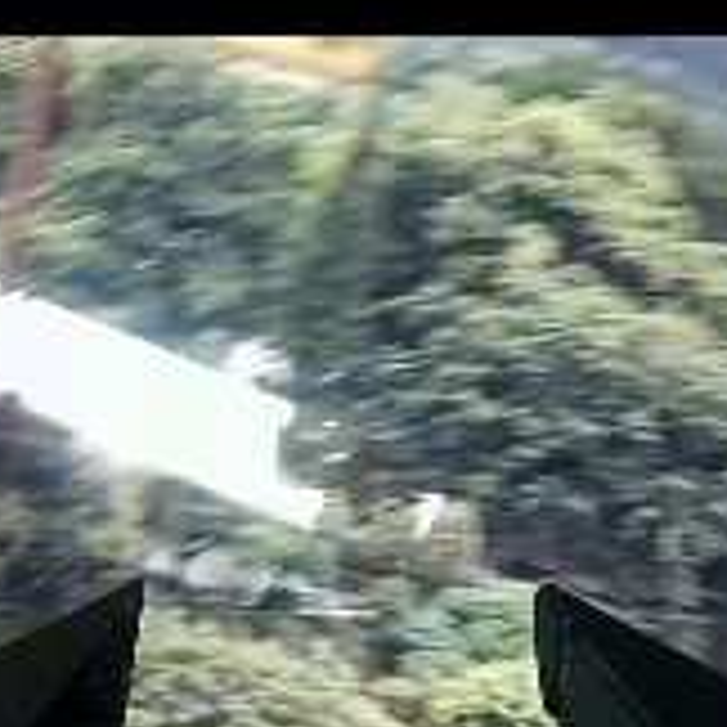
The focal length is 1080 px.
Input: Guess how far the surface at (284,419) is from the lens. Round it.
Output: roughly 33cm
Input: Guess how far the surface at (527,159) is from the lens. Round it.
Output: roughly 32cm
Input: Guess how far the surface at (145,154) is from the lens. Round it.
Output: roughly 33cm
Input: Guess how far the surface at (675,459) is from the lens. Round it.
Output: roughly 32cm
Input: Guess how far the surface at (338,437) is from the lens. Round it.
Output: roughly 33cm
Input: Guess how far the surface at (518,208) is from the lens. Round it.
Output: roughly 32cm
